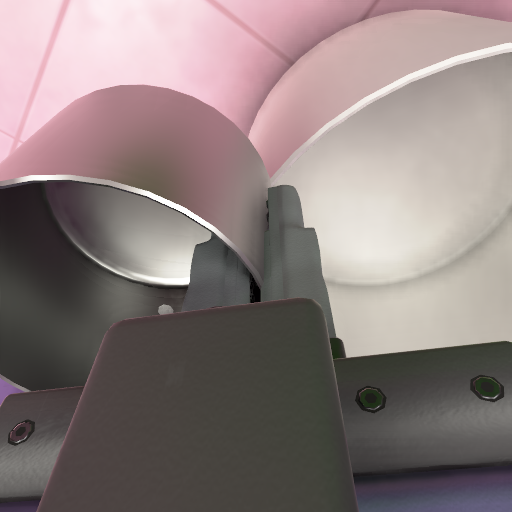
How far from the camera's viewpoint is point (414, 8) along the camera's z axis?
359mm

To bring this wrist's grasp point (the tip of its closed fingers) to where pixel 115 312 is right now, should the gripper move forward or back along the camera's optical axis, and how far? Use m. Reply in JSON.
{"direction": "forward", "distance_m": 0.029}

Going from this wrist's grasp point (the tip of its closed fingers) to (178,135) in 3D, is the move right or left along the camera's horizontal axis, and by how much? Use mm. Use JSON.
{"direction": "left", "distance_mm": 25}

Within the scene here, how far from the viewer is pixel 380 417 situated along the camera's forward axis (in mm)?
63

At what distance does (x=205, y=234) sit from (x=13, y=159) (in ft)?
0.30

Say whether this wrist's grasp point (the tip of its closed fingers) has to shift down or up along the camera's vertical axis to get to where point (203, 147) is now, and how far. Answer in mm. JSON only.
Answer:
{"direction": "up", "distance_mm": 19}

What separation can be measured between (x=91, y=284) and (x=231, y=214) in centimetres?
10.8

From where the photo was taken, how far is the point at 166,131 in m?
0.12

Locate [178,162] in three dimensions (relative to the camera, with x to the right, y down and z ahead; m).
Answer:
(-0.021, -0.025, 0.109)

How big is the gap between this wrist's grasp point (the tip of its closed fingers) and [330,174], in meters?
0.31

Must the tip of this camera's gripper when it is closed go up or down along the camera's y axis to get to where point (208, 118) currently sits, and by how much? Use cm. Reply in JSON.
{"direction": "up", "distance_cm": 3.3}

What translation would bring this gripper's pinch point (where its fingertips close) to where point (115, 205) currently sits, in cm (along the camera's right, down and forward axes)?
(-6.4, -0.9, 2.3)

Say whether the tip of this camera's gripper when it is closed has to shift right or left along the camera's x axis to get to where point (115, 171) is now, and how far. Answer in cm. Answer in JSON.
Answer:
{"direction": "left", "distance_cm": 3.5}

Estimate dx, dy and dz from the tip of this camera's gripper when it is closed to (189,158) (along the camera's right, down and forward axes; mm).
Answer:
(-20, -13, -44)

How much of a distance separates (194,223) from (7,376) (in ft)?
0.30

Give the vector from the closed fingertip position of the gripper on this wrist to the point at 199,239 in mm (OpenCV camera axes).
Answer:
(-28, 6, 33)

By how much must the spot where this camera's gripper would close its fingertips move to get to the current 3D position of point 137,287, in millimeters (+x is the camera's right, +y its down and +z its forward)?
(-60, 29, 45)

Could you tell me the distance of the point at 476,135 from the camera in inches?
16.62

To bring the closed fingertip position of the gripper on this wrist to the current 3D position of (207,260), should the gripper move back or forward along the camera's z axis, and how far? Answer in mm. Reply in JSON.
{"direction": "back", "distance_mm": 39}

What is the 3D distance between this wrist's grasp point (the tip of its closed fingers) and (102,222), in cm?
7.7
